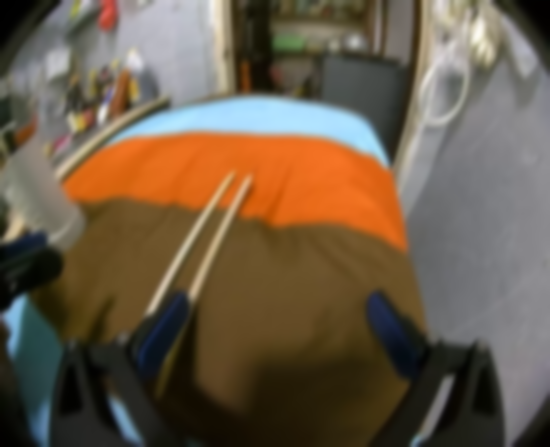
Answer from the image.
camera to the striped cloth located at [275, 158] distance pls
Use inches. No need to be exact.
Approximately 9 inches.
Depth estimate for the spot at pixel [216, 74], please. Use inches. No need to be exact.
Approximately 22 inches.
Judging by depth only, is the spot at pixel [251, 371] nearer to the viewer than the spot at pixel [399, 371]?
No.
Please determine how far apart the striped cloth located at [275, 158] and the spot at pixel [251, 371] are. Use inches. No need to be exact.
Approximately 8 inches.
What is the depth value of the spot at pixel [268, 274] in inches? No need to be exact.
Approximately 5 inches.
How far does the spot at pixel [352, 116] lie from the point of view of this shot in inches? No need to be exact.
Approximately 13 inches.
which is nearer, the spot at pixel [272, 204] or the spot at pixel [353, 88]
The spot at pixel [272, 204].
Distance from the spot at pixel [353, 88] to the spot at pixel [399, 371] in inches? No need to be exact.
Approximately 44 inches.
